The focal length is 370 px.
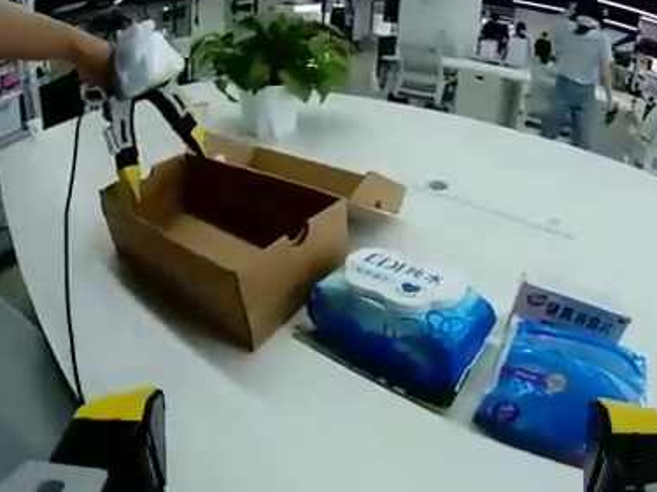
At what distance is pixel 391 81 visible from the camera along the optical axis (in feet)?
11.40

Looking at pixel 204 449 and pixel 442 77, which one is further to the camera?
pixel 442 77

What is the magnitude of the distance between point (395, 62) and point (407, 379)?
3679 mm

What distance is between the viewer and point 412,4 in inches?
181.35

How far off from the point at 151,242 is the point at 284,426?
8.75 inches

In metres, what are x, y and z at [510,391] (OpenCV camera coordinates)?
(0.126, 0.106, 0.227)

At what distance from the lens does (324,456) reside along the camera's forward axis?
23.6 centimetres

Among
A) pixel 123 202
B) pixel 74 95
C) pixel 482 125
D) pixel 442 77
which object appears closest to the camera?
pixel 123 202

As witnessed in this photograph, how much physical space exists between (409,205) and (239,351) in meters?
0.35

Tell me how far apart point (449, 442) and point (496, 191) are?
0.49 m

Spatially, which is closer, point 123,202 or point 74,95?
point 123,202

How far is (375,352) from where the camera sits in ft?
0.97

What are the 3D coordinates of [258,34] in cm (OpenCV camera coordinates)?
(-15.8, -43.3, 66.8)

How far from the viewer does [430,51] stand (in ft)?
10.30

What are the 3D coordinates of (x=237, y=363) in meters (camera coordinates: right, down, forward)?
(-0.082, 0.103, 0.310)

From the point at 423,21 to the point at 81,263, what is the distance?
565.4 centimetres

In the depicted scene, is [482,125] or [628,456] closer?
[628,456]

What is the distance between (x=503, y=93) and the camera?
2.82 meters

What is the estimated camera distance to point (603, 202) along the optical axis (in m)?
0.58

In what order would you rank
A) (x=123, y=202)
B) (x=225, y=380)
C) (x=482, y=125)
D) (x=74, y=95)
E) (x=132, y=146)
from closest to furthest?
(x=225, y=380)
(x=132, y=146)
(x=123, y=202)
(x=482, y=125)
(x=74, y=95)

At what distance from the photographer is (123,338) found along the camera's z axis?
32.6 cm

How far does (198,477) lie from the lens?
217mm

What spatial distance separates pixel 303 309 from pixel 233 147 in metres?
0.36
